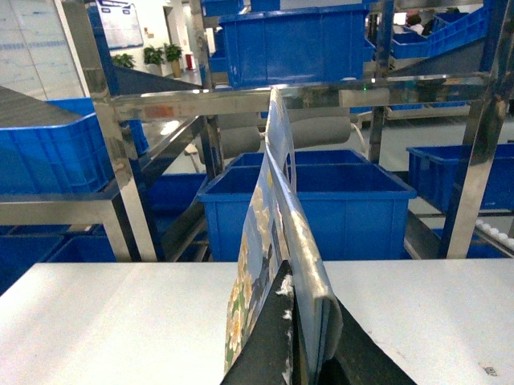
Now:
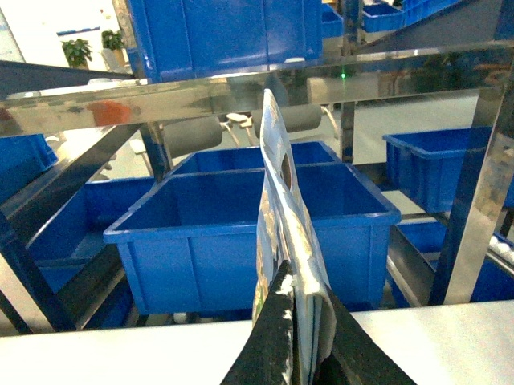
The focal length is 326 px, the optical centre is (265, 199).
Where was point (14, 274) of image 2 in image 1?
[141, 214]
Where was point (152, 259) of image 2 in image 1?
[229, 216]
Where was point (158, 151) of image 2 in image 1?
[214, 152]
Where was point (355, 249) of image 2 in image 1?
[381, 218]
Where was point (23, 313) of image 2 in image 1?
[140, 246]
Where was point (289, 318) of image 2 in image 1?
on the gripper
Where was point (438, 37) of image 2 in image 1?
[449, 67]
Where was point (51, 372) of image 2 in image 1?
[162, 282]
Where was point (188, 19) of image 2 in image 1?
[267, 46]
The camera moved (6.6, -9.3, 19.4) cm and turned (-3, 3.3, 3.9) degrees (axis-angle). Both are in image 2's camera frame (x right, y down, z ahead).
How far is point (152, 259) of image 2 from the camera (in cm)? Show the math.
Same point in image 1: (229, 216)
Lens distortion: small
Without the rotation = (229, 216) rotated by (3, -3.3, -3.9) degrees = (211, 202)
Parallax in x = 211 - 152 = 59 px
Pixels from centre = 211 - 265 = -54 px
Depth = (focal length · move right - pixels from centre · move ahead) / parallax = (326 · 6.6 - (-54) · 19.4) / 59 = (2151.6 - (-1047.6)) / 59 = 3199.2 / 59 = 54.2 cm
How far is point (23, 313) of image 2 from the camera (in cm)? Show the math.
Same point in image 1: (140, 246)
Lens distortion: small
Without the rotation = (140, 246) rotated by (3, -3.3, -3.9) degrees = (122, 239)
Parallax in x = 122 - 23 = 99 px
Pixels from centre = 122 - 265 = -143 px
Depth = (focal length · move right - pixels from centre · move ahead) / parallax = (326 · 6.6 - (-143) · 19.4) / 99 = (2151.6 - (-2774.2)) / 99 = 4925.8 / 99 = 49.8 cm
